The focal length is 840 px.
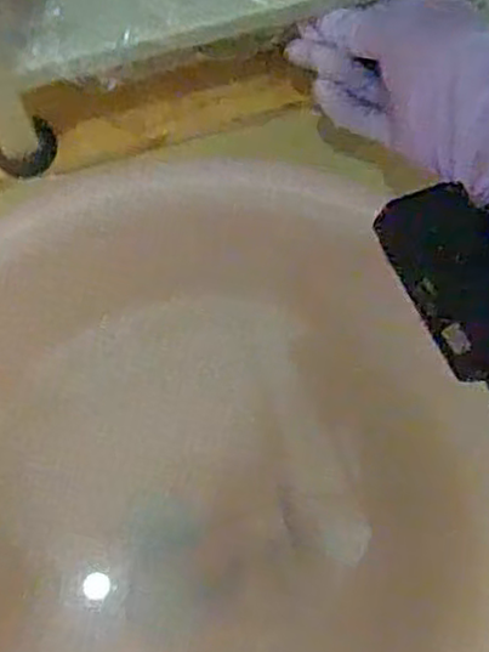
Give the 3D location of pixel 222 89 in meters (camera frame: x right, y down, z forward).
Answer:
(-0.013, -0.143, 0.504)

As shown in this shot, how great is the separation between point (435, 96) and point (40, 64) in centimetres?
18.1

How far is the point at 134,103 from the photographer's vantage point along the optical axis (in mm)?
496

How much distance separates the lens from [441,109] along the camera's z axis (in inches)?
14.04

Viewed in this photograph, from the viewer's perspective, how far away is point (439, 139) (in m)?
0.356

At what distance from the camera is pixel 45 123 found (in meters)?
0.483

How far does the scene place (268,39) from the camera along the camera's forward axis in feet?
1.357

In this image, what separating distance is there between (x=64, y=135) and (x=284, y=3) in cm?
16.0

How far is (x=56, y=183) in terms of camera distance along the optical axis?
1.644ft

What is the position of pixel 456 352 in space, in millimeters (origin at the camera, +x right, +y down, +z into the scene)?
(77, 10, 307)

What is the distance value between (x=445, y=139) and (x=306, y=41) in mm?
113

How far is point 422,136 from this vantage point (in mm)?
366

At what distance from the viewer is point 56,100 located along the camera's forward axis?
0.479 m

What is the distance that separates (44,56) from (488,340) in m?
0.238

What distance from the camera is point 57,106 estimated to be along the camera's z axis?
0.481m

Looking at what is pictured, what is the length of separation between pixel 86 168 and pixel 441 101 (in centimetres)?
23.2

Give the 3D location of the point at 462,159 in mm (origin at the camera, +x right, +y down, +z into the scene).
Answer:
(89, -68, 345)

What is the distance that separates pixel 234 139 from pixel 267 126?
0.022 meters
